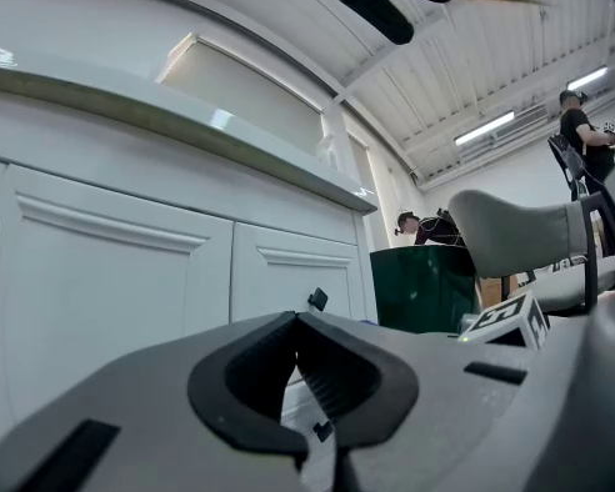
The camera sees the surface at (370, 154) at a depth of 2.76 m.
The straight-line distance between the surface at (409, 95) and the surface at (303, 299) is 3.21 m.
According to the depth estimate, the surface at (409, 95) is 2.06 m from the camera.
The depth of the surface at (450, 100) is 2.05 m.
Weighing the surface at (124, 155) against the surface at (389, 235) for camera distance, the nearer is the surface at (124, 155).
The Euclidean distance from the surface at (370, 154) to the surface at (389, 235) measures 1.35 m.
